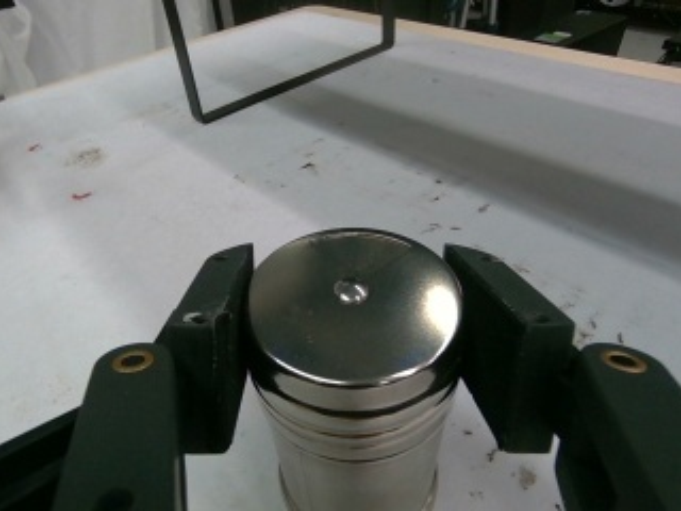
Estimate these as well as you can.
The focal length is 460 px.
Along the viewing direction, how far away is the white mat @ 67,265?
21.8 cm
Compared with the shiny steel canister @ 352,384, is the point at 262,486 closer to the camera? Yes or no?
no
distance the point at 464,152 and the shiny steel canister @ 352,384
24.1 cm
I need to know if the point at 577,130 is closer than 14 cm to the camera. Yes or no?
no
